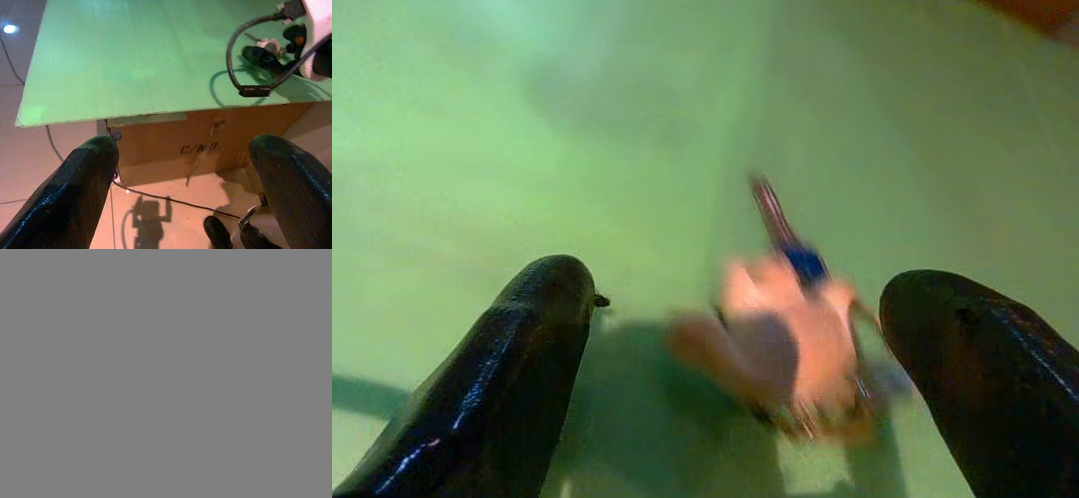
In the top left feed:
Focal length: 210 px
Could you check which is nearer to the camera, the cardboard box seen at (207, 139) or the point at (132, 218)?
The cardboard box seen at (207, 139), it seems.
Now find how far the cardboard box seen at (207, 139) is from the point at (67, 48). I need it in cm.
It's about 38.8 centimetres.
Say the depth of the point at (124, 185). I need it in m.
It's about 0.744 metres away.
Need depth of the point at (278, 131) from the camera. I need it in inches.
Estimated at 24.4 inches.
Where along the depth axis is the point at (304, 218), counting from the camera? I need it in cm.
Somewhere near 6.3 centimetres.
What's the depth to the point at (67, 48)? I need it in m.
Roughly 0.309 metres.
